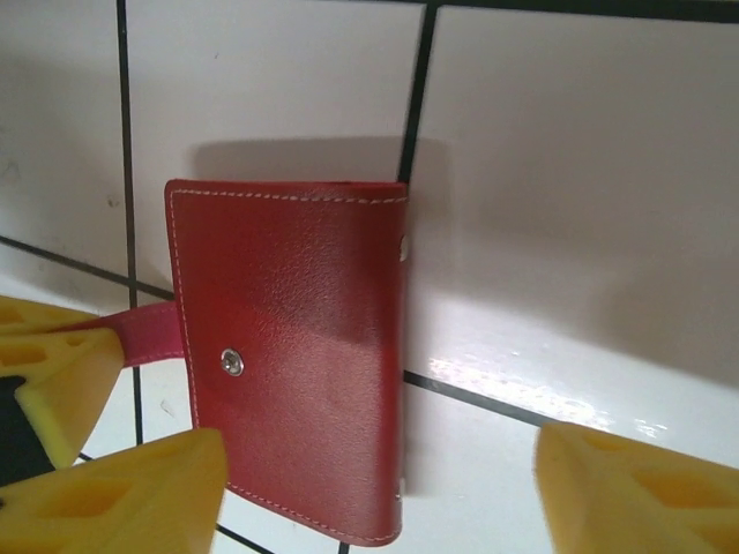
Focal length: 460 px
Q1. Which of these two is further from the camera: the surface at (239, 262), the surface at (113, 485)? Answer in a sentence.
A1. As for the surface at (239, 262) and the surface at (113, 485), the farther away is the surface at (239, 262).

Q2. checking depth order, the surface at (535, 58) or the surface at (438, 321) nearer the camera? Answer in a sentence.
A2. The surface at (535, 58) and the surface at (438, 321) differ in depth, and the closer of them is the surface at (535, 58).

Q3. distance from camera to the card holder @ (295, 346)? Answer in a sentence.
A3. From where the picture was taken, the card holder @ (295, 346) is about 12.7 cm away.

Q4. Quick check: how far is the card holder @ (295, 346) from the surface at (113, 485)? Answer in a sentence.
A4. The straight-line distance between the card holder @ (295, 346) and the surface at (113, 485) is 6.1 cm.

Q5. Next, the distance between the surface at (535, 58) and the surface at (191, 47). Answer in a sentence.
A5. The distance of the surface at (535, 58) from the surface at (191, 47) is about 9.8 cm.

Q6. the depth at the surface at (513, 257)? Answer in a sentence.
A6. The image puts the surface at (513, 257) at a depth of 11.5 cm.

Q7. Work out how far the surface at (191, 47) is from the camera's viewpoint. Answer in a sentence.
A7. The camera is separated from the surface at (191, 47) by 13.5 cm.

